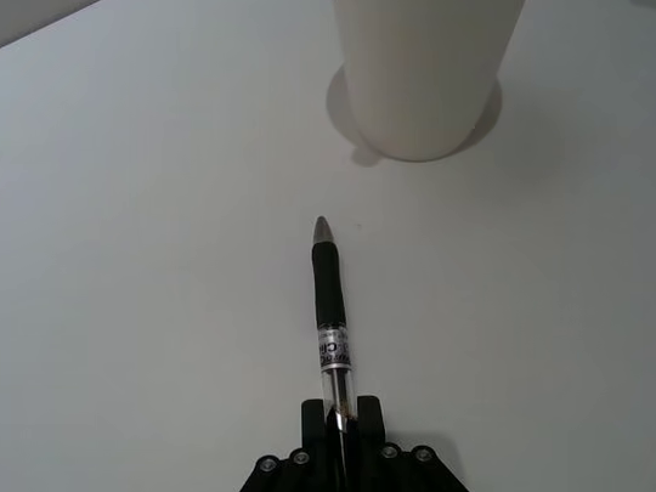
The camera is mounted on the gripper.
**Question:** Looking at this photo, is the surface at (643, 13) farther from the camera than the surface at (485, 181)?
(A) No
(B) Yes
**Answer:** B

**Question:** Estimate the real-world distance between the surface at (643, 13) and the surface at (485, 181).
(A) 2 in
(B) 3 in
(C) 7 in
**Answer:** C

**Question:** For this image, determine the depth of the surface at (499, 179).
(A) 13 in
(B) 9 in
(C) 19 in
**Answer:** B

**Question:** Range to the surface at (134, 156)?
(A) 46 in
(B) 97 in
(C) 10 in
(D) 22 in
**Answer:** C

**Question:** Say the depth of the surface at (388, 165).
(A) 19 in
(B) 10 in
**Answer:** B

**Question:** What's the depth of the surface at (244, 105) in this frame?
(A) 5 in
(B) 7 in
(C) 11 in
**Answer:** C

